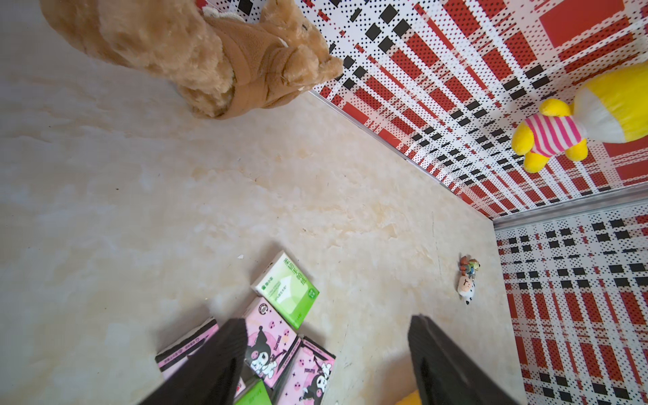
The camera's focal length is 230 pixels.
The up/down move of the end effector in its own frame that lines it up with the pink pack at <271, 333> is 154 mm down.
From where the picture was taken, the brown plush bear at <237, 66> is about 245 mm away.
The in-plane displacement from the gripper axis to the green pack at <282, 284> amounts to 54 mm left and 125 mm down.
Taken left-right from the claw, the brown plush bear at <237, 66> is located 96 mm left.
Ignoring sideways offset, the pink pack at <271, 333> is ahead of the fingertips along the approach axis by 103 mm.
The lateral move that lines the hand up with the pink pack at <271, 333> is 62 mm left.
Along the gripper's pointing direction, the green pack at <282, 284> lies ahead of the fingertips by 143 mm.
